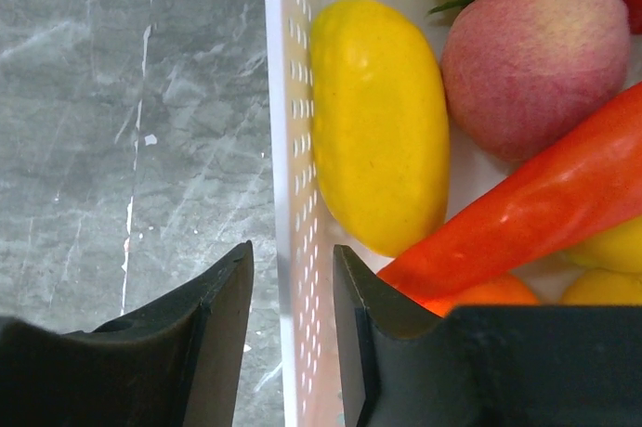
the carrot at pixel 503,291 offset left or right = right 3.6in
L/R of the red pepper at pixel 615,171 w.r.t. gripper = right
